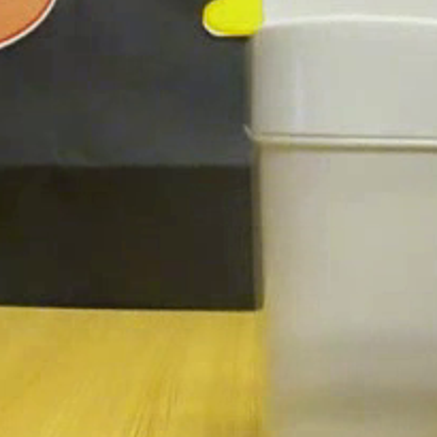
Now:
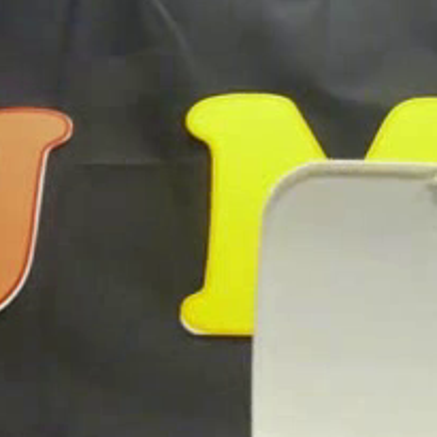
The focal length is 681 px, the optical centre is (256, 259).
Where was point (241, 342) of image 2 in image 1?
[254, 53]
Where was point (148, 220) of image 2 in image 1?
out of view
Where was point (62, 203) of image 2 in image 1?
out of view
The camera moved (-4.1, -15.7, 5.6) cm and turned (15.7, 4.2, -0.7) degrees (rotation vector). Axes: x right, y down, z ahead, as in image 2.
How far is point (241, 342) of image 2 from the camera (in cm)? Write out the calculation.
Match in image 1: (254, 53)
Lens distortion: too large to triangulate
Depth ≈ 72.8 cm
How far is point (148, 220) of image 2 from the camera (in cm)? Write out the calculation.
Match in image 1: out of view, so can't triangulate
Depth ≈ 73.9 cm
